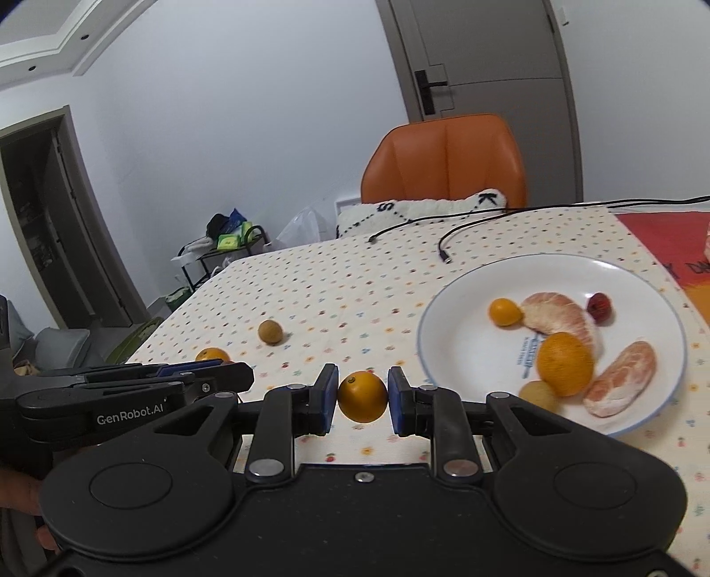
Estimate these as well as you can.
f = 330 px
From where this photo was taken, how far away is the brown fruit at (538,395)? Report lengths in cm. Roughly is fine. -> About 17 centimetres from the camera.
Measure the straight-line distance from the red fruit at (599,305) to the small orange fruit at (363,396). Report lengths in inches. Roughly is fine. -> They're about 9 inches apart.
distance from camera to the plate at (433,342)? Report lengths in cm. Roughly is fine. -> Maybe 24 centimetres.
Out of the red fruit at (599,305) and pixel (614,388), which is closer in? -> I'd say pixel (614,388).
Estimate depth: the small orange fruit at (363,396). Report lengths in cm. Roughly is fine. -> 12 centimetres from the camera.
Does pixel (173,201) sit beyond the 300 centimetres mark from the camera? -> No.
